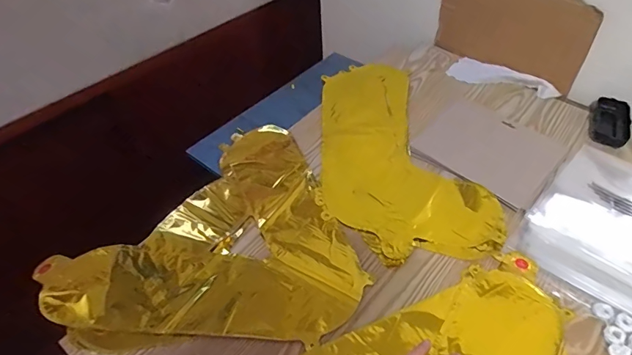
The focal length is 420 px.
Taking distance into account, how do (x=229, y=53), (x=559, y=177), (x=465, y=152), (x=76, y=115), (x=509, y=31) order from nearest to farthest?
(x=559, y=177) → (x=465, y=152) → (x=509, y=31) → (x=76, y=115) → (x=229, y=53)

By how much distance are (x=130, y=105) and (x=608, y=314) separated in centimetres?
93.4

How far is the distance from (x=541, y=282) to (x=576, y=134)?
32.0 centimetres

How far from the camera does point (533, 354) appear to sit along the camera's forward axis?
45.4 centimetres

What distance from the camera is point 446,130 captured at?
700 mm

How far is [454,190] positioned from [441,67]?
0.332 metres

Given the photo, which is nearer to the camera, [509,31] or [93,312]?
[93,312]

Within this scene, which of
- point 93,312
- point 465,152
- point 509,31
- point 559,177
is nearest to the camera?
point 93,312

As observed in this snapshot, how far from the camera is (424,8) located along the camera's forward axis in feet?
4.079

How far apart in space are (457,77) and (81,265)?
2.268 feet

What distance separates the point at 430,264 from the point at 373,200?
0.124m

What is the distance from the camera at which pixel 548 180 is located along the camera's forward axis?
0.614 meters

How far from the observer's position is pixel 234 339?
1.609 ft

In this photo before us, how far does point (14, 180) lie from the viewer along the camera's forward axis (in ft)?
2.937

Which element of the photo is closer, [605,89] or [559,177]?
[559,177]

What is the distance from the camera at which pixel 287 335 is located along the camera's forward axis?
1.591 ft

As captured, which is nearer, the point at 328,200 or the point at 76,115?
the point at 328,200

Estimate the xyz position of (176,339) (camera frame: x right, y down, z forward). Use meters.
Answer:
(-0.156, 0.182, 0.492)

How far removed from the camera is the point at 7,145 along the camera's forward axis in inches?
32.79

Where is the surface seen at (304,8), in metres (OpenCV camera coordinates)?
(-0.028, -0.446, 1.090)

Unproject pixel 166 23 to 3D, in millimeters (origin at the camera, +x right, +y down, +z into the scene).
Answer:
(-341, -354, 974)

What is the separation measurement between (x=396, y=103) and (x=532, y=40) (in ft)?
0.909

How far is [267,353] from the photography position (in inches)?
18.76
